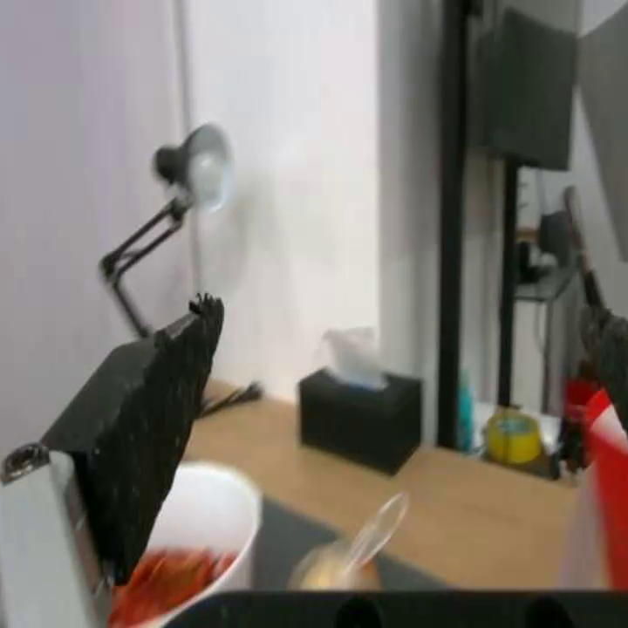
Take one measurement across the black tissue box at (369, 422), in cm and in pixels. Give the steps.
Real size ≈ 22.2 cm
Opposite edges: (299, 417), (420, 426)
Size in the image = sqrt((420 - 299)^2 + (426 - 417)^2) = 121 px
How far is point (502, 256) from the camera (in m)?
1.342
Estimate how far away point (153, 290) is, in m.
1.103
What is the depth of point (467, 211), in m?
1.200
